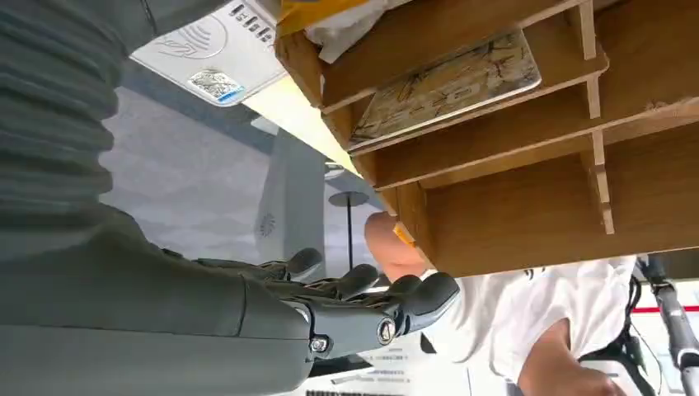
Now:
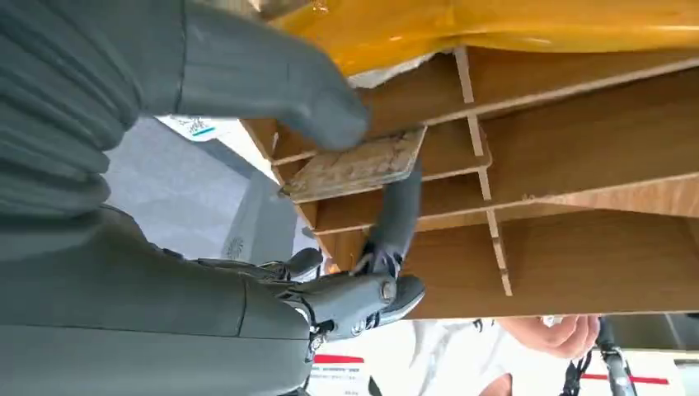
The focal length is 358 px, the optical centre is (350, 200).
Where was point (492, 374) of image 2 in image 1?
[548, 321]
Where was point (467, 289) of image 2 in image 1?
[555, 233]
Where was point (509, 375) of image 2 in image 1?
[567, 320]
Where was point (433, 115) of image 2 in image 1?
[531, 10]
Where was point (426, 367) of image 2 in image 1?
[478, 323]
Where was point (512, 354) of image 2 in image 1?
[568, 297]
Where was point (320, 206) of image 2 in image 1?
[381, 157]
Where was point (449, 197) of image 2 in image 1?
[541, 123]
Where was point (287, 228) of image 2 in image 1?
[315, 200]
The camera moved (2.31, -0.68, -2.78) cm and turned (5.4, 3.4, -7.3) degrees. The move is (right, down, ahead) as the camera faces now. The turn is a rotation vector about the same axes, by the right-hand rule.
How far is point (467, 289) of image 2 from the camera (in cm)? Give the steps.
Same point in image 1: (555, 233)
Lens distortion: small
Without the rotation = (555, 233) rotated by (-5.4, -3.4, 7.3) degrees = (523, 290)
Disparity in x = 523 - 467 = 56 px
Pixels from centre = 523 - 350 = 173 px
Depth = (focal length * move right - pixels from centre * move ahead) / disparity = (358 * 2.31 - 173 * (-2.78)) / 56 = (826.98 - (-480.94)) / 56 = 1307.92 / 56 = 23.4 cm
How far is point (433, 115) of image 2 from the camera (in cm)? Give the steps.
Same point in image 1: (531, 10)
Lens distortion: small
Without the rotation = (531, 10) rotated by (-5.4, -3.4, 7.3) degrees = (517, 77)
Disparity in x = 517 - 433 = 84 px
Pixels from centre = 517 - 350 = 167 px
Depth = (focal length * move right - pixels from centre * move ahead) / disparity = (358 * 2.31 - 167 * (-2.78)) / 84 = (826.98 - (-464.26)) / 84 = 1291.24 / 84 = 15.4 cm
